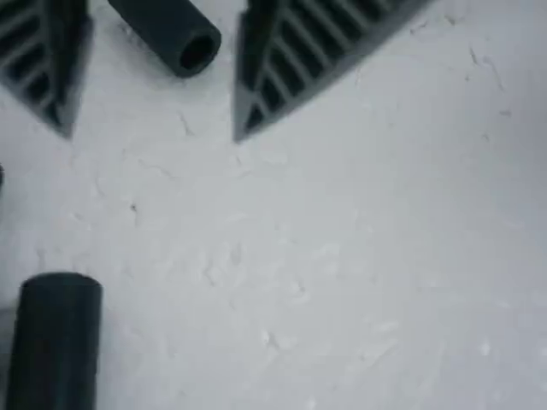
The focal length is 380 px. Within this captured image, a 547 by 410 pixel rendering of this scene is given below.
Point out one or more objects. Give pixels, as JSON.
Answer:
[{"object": "black sleeve", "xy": [175, 34]}]

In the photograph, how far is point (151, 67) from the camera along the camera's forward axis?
17.7cm
